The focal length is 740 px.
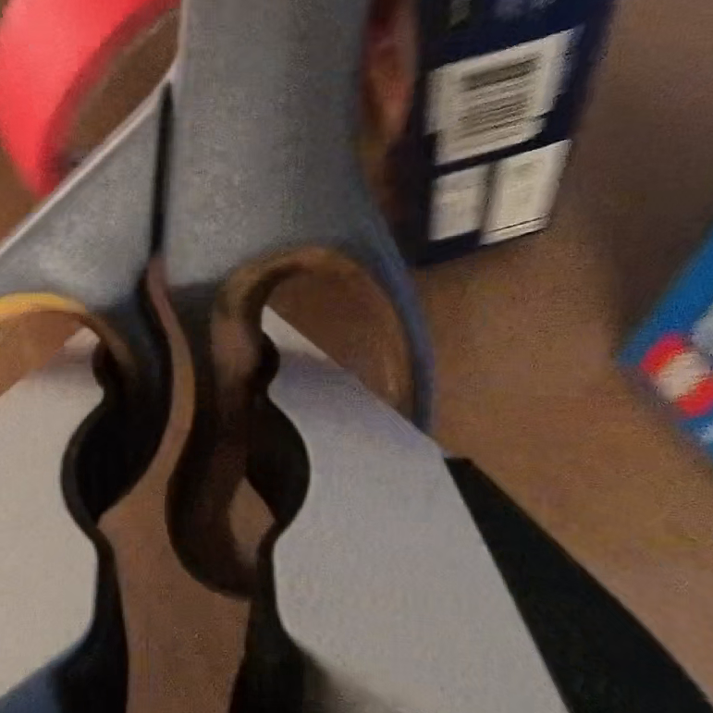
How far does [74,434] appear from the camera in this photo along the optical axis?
9.3cm

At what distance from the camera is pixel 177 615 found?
18.5 cm

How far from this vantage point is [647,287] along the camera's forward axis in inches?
9.94

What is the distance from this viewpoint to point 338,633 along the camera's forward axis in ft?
0.24

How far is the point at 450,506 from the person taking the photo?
0.09m

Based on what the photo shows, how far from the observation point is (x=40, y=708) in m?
0.06

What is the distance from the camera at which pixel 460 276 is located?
248mm

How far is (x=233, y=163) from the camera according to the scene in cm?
10.2
